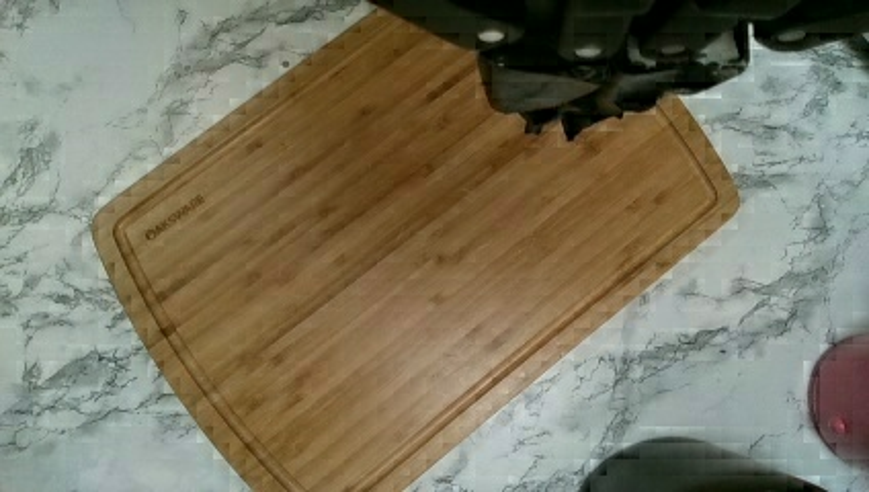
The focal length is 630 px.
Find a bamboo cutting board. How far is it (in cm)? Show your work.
Location: (410, 255)
Opposite edges: (293, 67), (529, 382)
Apparent size = sqrt((529 - 293)^2 + (382 - 67)^2) = 394 px
Actual size: about 29.7 cm
Depth = focal length * actual size / apparent size = 630 * 29.7 / 394 = 47.5 cm
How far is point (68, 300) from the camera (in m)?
0.473
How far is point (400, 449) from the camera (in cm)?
44.4
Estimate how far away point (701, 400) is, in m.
0.462
